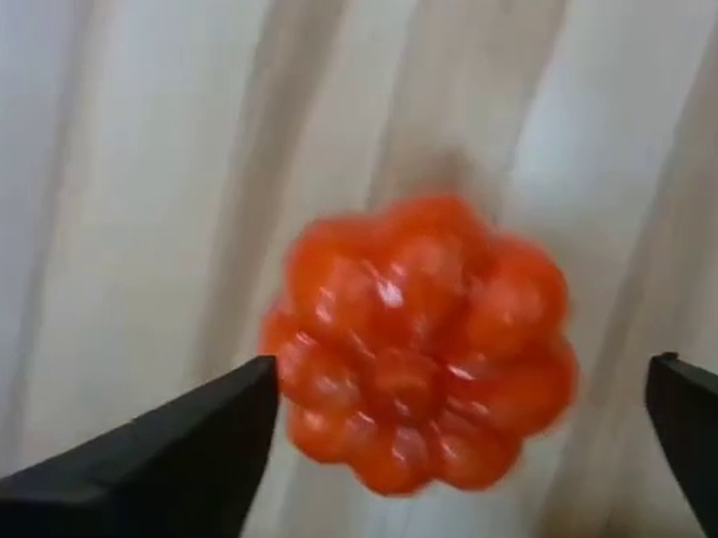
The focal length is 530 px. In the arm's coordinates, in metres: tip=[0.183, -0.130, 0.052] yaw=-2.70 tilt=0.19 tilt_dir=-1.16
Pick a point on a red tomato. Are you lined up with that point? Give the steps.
Red tomato: at (417, 333)
Going straight down, the gripper lands at: (463, 368)
Gap right in the image ~ -0.010 m
Gap up in the image ~ 0.008 m
Image right, in the arm's axes = (cos(yaw), sin(yaw)) = (cos(-2.70), sin(-2.70)) = (-0.904, -0.427)
Image up, in the arm's axes = (-sin(yaw), cos(yaw)) = (0.427, -0.904)
Move = gap right * image right + gap up * image up = -0.010 * (-0.904, -0.427) + 0.008 * (0.427, -0.904) = (0.012, -0.003) m
Target = tip + move = (0.183, -0.130) + (0.012, -0.003) = (0.195, -0.133) m
Length of the move = sqrt(0.012**2 + (-0.003)**2) = 0.012 m
Lined up (within 0.02 m)? 0.012 < 0.02, so yes
